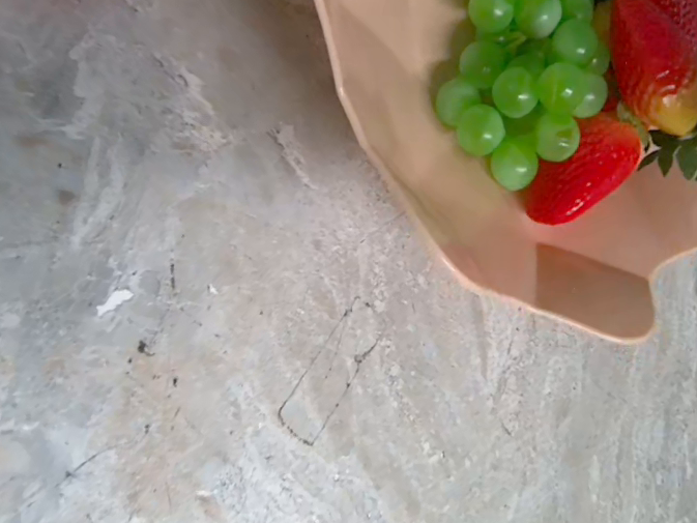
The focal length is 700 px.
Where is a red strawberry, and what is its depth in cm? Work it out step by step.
Pixel: (580, 180)
Edge pixels: (541, 223), (627, 122)
Size in the image = sqrt((627 - 541)^2 + (223 - 122)^2) = 133 px
Actual size: about 5.2 cm
Depth = focal length * actual size / size in the image = 700 * 5.2 / 133 = 27.4 cm
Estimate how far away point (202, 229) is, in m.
0.23
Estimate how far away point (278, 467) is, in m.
0.24
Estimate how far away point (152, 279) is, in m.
0.22
